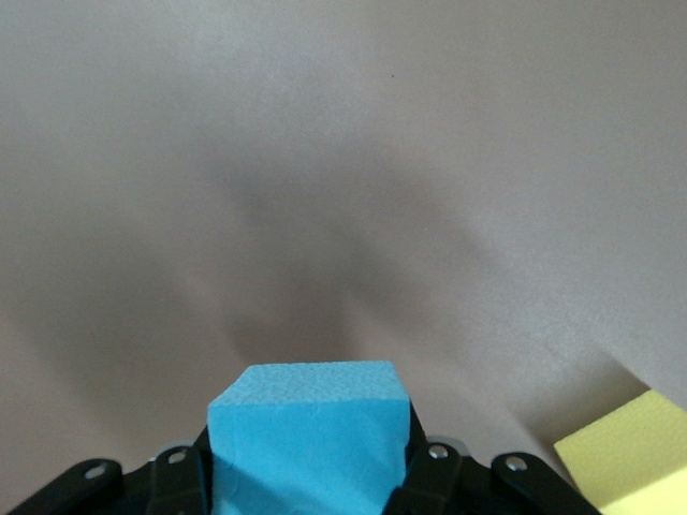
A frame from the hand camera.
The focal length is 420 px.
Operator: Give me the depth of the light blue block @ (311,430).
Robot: ~115mm
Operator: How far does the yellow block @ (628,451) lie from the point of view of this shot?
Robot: ~190mm
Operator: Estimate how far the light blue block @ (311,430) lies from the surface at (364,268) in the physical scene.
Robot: ~143mm
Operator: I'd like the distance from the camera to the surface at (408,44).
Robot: ~241mm
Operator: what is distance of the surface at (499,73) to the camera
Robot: ~231mm
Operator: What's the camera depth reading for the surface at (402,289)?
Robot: ~246mm
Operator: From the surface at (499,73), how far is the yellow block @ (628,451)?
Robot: ~202mm
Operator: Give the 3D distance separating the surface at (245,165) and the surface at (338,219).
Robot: ~70mm
